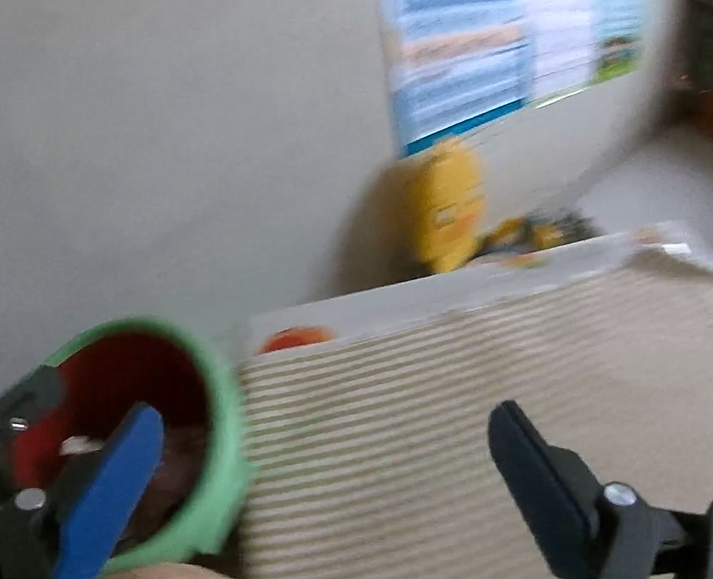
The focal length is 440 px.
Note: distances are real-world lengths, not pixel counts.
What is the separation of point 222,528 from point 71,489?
0.215 meters

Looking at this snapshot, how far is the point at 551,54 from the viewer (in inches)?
32.76

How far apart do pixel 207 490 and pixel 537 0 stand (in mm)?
997

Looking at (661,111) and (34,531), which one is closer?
(34,531)

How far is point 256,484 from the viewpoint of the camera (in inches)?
10.97

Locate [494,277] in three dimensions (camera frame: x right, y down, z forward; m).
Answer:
(0.133, -0.012, 0.407)

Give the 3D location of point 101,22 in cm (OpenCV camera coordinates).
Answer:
(-26.1, -28.2, 33.4)

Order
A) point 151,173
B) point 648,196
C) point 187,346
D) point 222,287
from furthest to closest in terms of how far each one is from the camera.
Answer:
point 648,196 → point 222,287 → point 151,173 → point 187,346

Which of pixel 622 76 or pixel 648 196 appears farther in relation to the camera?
pixel 648 196

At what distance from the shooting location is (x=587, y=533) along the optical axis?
67 mm

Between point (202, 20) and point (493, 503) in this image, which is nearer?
point (493, 503)

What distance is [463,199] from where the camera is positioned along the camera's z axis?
74.3cm

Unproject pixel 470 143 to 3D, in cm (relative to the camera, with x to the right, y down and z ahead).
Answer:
(22.6, -28.4, 80.3)

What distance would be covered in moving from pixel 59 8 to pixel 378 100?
466 mm

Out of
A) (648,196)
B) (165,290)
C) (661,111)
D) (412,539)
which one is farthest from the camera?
(661,111)

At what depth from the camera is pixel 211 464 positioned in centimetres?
26.3

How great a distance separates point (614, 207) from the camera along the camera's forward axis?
121.3 centimetres

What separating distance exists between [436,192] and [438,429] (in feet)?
1.537

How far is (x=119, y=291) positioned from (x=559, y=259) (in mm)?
531

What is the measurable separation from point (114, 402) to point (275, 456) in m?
0.219

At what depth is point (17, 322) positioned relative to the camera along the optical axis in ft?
1.414

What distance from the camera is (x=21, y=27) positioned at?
278 mm

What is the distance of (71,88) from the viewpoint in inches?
13.87
